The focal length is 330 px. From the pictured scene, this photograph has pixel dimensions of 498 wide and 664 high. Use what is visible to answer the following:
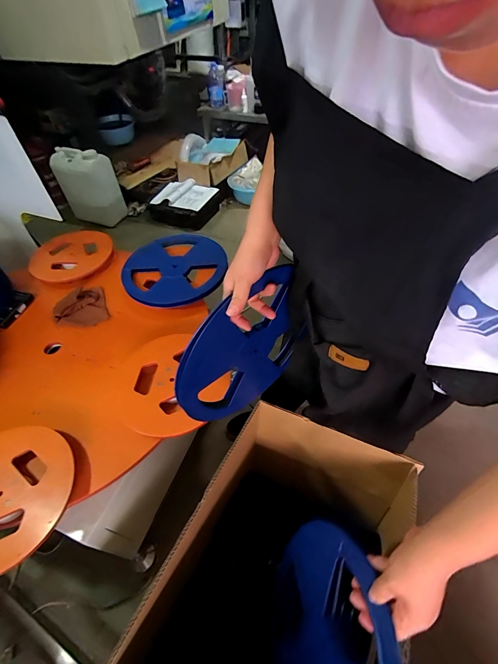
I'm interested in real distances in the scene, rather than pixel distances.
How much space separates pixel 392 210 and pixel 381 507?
0.746 metres

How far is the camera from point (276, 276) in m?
0.505

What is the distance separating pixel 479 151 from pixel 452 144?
0.050 ft

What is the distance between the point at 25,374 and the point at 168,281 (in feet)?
1.413

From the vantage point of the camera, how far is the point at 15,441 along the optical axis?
2.249 feet

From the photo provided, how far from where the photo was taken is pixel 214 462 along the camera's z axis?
3.738ft

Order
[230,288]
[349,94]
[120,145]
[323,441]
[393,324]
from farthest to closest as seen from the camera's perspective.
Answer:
1. [120,145]
2. [323,441]
3. [230,288]
4. [393,324]
5. [349,94]

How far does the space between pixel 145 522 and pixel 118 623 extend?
25.2cm

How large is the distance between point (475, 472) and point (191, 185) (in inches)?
73.02

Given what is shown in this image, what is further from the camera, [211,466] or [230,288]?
[211,466]

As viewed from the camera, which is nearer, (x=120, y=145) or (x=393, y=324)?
(x=393, y=324)

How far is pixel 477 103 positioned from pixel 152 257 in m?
0.955

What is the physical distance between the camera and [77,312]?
3.087 feet

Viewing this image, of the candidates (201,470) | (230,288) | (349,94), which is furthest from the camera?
(201,470)

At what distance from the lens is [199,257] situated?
1.011 metres

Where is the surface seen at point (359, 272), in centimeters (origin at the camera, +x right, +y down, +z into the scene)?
(9.3, -5.0, 27.9)

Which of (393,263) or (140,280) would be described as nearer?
(393,263)

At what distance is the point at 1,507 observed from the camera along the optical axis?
0.607m

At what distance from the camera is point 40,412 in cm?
74.3

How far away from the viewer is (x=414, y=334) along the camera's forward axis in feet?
0.857

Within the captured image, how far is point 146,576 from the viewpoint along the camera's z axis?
926 mm

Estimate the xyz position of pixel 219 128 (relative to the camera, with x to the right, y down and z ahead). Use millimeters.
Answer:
(-224, -1543, 2505)

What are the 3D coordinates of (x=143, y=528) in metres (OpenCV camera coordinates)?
(-0.291, 0.542, 0.908)
